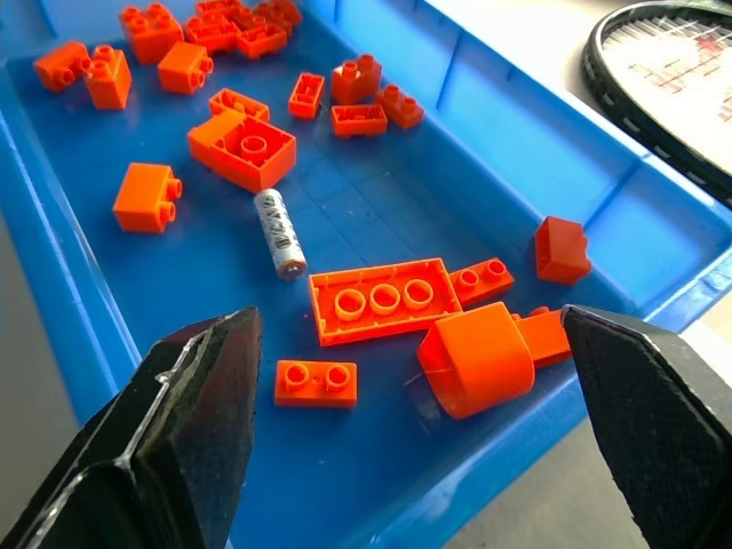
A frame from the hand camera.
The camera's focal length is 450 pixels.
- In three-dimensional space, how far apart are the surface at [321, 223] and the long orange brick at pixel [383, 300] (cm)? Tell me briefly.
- ~5.5 cm
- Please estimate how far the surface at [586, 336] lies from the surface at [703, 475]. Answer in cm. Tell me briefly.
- Looks like 3.6 cm.
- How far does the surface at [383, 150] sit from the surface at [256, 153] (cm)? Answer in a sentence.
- The distance is about 7.7 cm.
